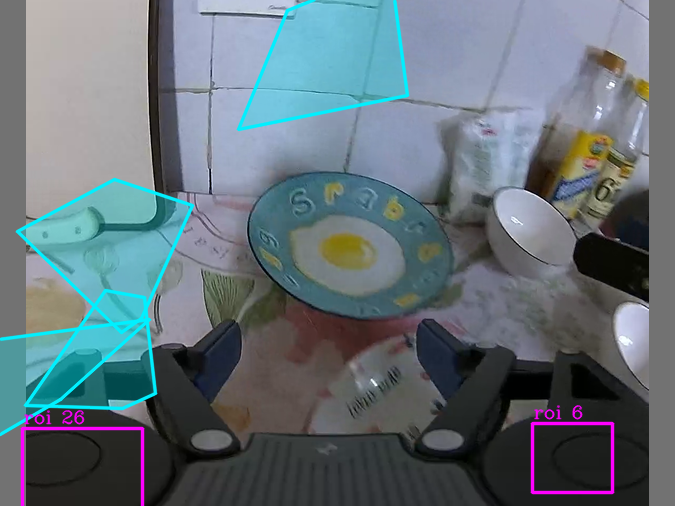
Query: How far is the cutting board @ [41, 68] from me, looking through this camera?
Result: 24.3 centimeters.
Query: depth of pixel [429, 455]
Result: 5.9 centimeters.
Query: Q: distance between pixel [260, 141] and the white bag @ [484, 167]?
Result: 25.1 centimeters.
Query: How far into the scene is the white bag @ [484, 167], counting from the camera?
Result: 42.0 centimeters.
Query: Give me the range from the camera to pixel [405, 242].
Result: 42.3 centimeters.
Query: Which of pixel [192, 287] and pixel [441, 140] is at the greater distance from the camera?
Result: Pixel [441, 140].
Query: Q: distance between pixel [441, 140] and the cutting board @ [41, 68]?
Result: 42.8 centimeters.
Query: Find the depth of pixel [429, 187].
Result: 48.7 centimeters.
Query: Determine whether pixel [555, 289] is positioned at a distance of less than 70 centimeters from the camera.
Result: Yes.
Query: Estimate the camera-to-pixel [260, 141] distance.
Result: 40.2 centimeters.
